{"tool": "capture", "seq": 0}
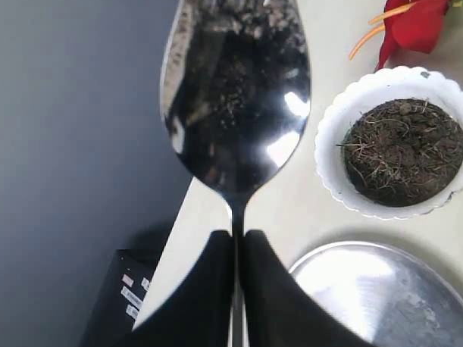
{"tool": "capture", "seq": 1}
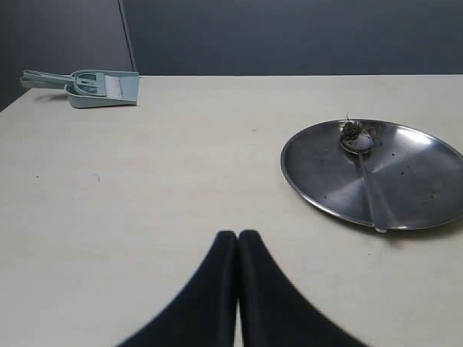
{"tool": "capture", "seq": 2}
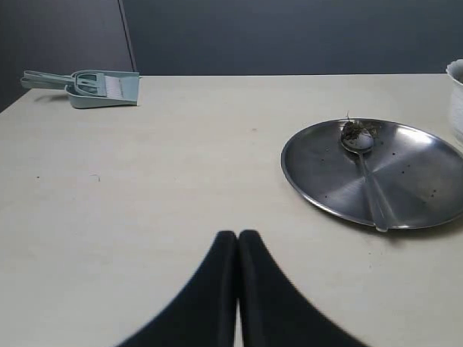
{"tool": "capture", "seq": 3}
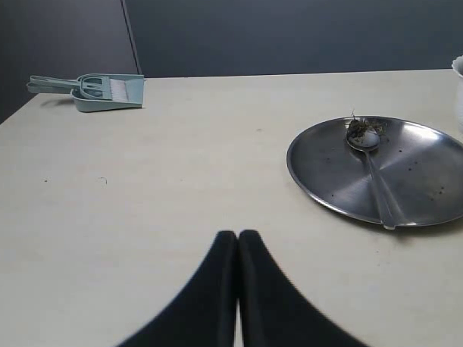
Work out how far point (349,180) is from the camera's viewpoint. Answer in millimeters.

412

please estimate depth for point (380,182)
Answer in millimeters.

404

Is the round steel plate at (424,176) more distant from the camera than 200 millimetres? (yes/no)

Yes.

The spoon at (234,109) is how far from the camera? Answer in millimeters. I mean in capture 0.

105

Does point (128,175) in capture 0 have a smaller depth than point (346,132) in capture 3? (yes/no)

No.

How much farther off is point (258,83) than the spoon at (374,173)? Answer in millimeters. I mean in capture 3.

231

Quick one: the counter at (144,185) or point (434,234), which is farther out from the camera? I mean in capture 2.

counter at (144,185)

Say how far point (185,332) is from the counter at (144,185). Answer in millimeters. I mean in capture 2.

373

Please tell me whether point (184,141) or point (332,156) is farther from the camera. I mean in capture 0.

point (332,156)

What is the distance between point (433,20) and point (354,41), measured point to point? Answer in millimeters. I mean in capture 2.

168

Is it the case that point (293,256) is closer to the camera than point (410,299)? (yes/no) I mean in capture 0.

No.

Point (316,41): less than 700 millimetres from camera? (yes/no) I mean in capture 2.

No.

